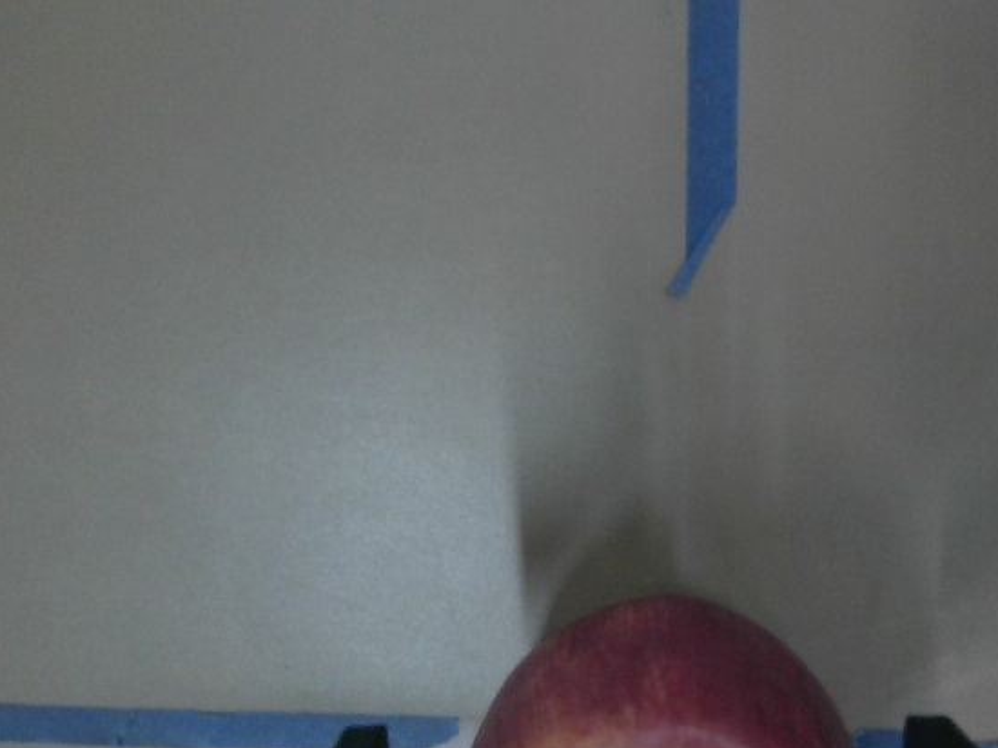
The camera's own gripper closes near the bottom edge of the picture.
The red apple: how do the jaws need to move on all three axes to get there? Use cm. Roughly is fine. right: 0 cm, up: 2 cm and back: 3 cm
